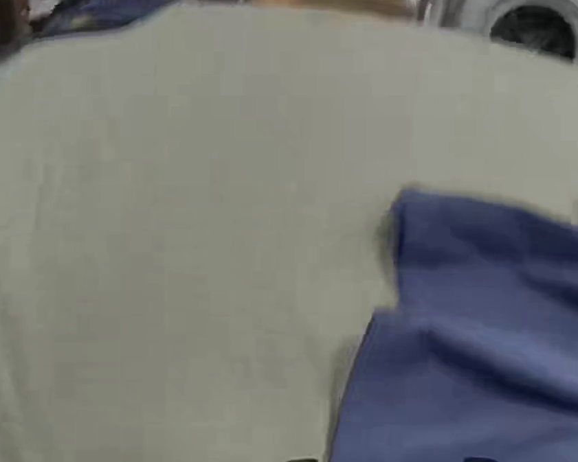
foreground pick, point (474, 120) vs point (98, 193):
point (98, 193)
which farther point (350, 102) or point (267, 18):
point (267, 18)
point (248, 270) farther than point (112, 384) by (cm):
5.4
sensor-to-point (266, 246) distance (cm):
26.7
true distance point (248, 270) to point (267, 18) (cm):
65.4
